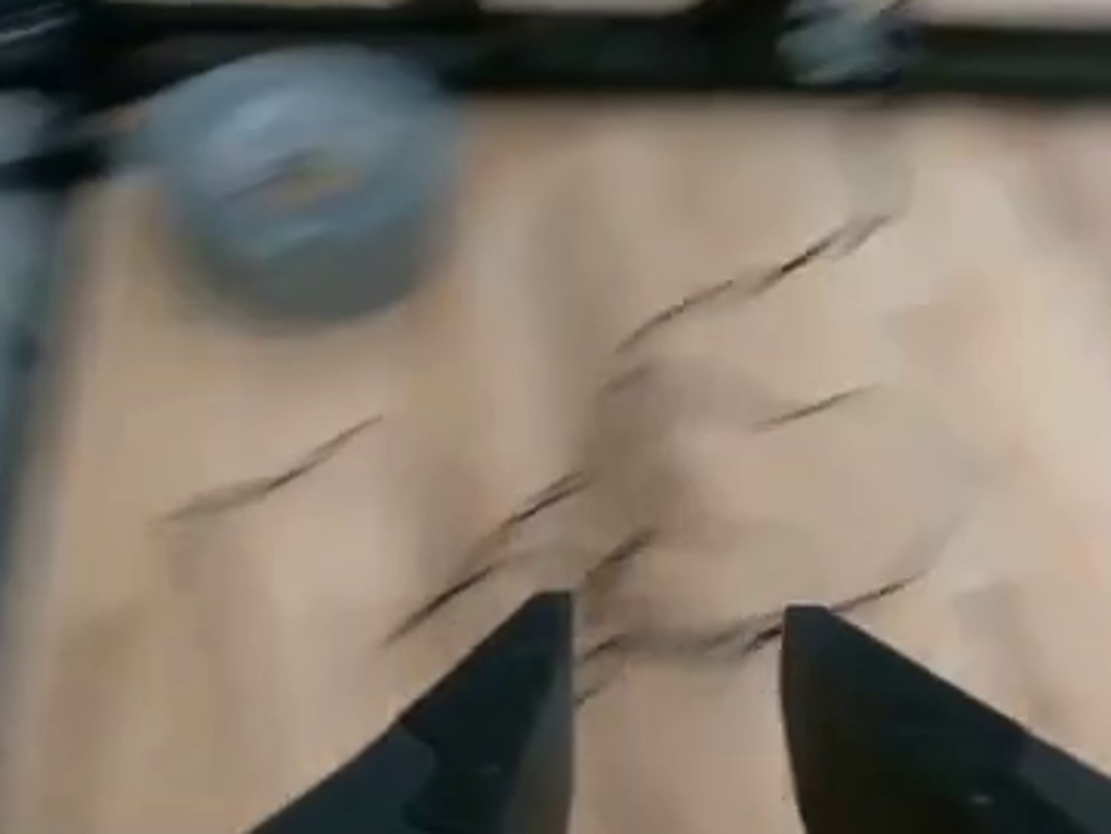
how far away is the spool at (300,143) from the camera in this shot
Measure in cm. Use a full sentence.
Along the camera's viewing axis, the spool at (300,143) is 48.1cm out.
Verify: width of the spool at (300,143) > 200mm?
No.
